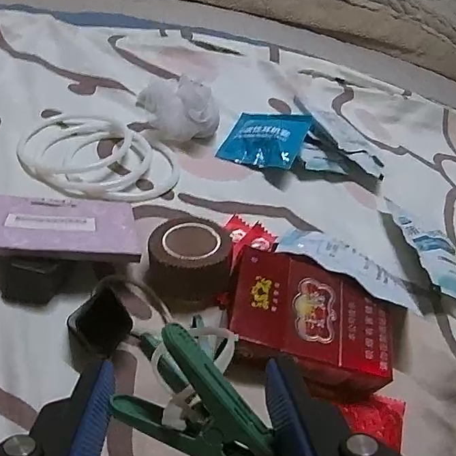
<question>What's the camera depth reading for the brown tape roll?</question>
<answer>~8.1 inches</answer>
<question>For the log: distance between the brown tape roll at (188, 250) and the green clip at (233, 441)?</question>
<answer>~4.7 inches</answer>
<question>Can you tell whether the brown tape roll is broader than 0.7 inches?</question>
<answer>yes</answer>
